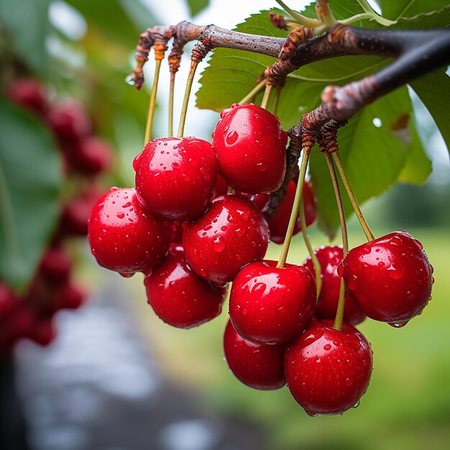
Prompt: Figure out the length of the cherry stem near (343,239). Measure in centimetres. Write numbers in words.
Response: five centimetres

Prompt: How far does the green leaf near (364,157) lie from the point of view of this shot in centimetres? Write numbers in words.
Response: twenty-seven centimetres

Prompt: Depth estimate for the cherry stem near (343,239), please. Measure in centimetres. Write numbers in words.
Response: twenty-one centimetres

